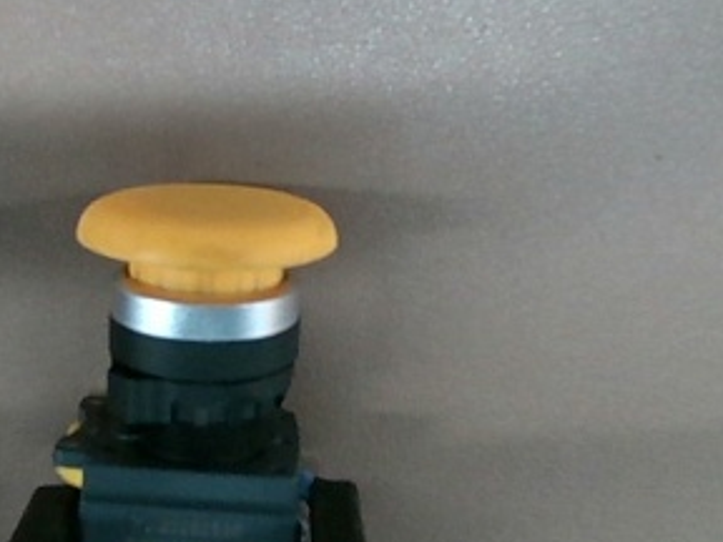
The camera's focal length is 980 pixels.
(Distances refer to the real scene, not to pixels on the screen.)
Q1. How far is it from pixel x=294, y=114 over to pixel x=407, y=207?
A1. 25 millimetres

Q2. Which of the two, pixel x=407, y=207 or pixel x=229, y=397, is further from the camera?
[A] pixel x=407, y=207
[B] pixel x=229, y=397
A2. A

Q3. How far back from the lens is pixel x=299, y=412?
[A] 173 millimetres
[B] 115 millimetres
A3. A

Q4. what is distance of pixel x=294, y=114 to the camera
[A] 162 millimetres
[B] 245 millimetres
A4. A

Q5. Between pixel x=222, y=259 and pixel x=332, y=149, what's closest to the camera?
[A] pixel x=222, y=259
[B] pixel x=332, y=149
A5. A

